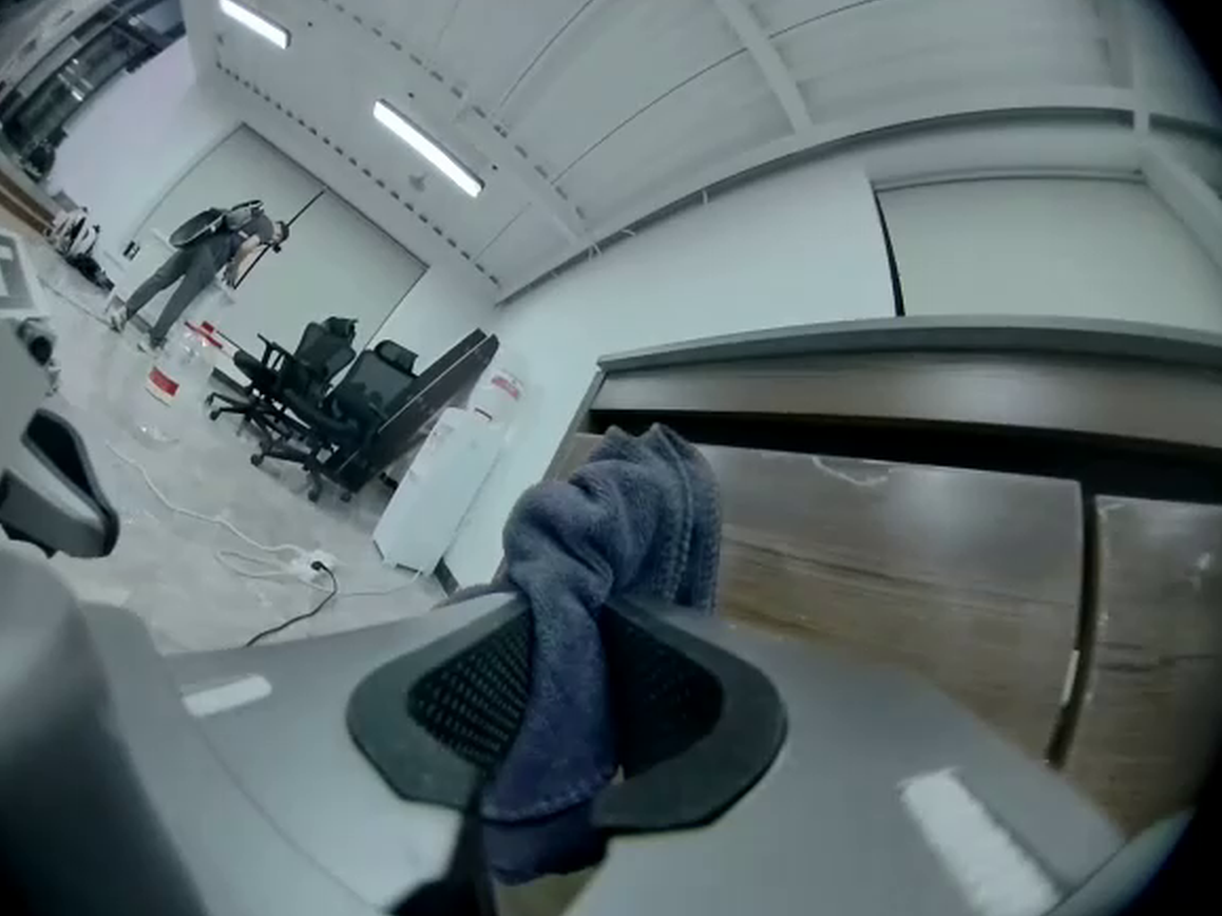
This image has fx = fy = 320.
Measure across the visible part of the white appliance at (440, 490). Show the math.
Physical span ~ 33.0 cm
Opposite edges: (408, 473), (467, 506)
Apparent span = sqrt((467 - 408)**2 + (506 - 473)**2) = 68 px
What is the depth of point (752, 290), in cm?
98.9
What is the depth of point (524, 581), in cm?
9.6
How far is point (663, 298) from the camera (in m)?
1.342
